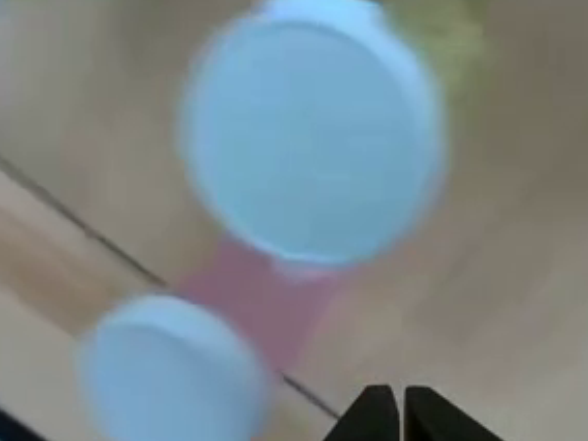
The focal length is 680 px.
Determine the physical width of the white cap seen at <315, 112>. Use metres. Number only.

0.027

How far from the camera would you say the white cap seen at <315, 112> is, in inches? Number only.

2.6

